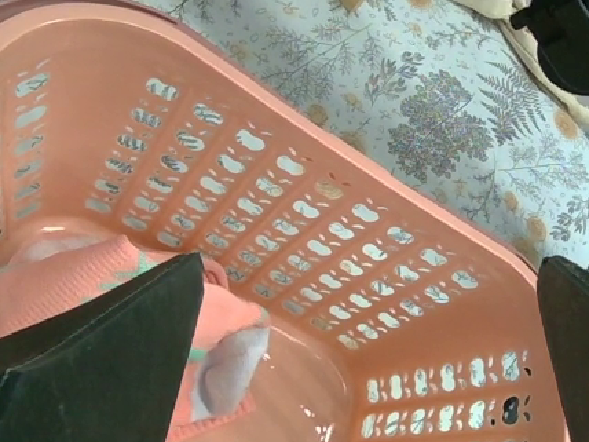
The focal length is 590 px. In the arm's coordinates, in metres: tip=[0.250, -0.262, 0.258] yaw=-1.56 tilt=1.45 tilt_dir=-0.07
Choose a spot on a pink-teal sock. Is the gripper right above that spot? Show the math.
Pink-teal sock: pixel (68, 280)
Where the gripper would land: (133, 419)
Offset right in the image ≈ -0.059 m
Offset up in the image ≈ 0.030 m
Image right, in the arm's axes = (cos(yaw), sin(yaw)) = (cos(-1.56), sin(-1.56)) = (0.011, -1.000)
Image up, in the arm's axes = (-sin(yaw), cos(yaw)) = (1.000, 0.011)
Move = offset right × image right + offset up × image up = -0.059 × (0.011, -1.000) + 0.030 × (1.000, 0.011) = (0.029, 0.059) m
Target = tip + move = (0.250, -0.262) + (0.029, 0.059) = (0.279, -0.203) m
Distance to move = √(0.029² + 0.059²) = 0.066 m
Lined up (within 0.02 m)? 0.066 ≥ 0.02, so no
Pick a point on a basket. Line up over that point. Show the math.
Basket: pixel (248, 75)
Where the gripper would land: (133, 419)
Offset right in the image ≈ -0.017 m, ignoring height (the point only appears right of the landing spot because of the viewpoint)
Offset up in the image ≈ 0.112 m
Image right, in the arm's axes = (cos(yaw), sin(yaw)) = (cos(-1.56), sin(-1.56)) = (0.011, -1.000)
Image up, in the arm's axes = (-sin(yaw), cos(yaw)) = (1.000, 0.011)
Move = offset right × image right + offset up × image up = -0.017 × (0.011, -1.000) + 0.112 × (1.000, 0.011) = (0.112, 0.018) m
Target = tip + move = (0.250, -0.262) + (0.112, 0.018) = (0.362, -0.244) m
Distance to move = √(0.112² + 0.018²) = 0.113 m
Lined up already (within 0.02 m)? 0.113 ≥ 0.02, so no
